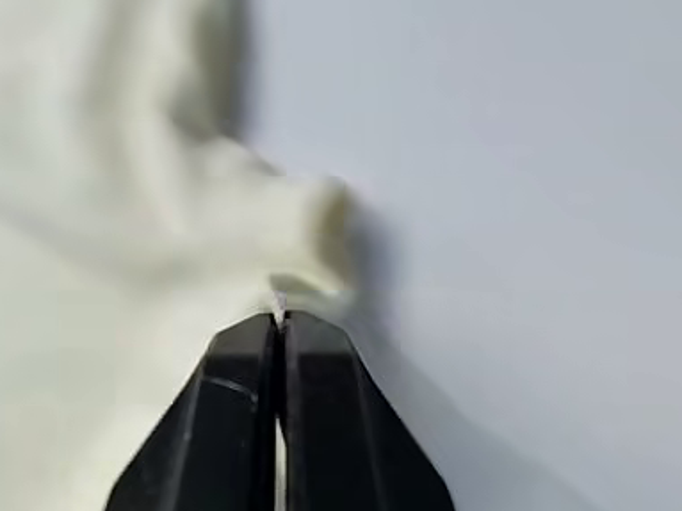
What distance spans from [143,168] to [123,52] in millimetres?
53

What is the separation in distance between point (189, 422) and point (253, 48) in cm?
15.3

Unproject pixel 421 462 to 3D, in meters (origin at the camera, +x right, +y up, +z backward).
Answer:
(0.009, -0.024, -0.063)

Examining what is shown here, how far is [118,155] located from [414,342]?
0.363ft

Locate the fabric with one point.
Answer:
[305,218]

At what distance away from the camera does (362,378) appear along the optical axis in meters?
0.073

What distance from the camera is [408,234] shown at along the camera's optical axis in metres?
0.149

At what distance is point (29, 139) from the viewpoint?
17.7cm

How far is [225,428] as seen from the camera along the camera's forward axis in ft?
0.209

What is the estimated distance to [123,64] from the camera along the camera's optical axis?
189 millimetres

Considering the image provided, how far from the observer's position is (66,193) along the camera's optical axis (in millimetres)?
165

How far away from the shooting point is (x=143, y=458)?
0.062 m

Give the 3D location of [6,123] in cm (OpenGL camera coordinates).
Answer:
(-11.6, 4.6, -18.1)

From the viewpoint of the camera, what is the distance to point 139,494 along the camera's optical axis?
58 mm

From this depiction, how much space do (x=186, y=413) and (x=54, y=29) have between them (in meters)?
0.195
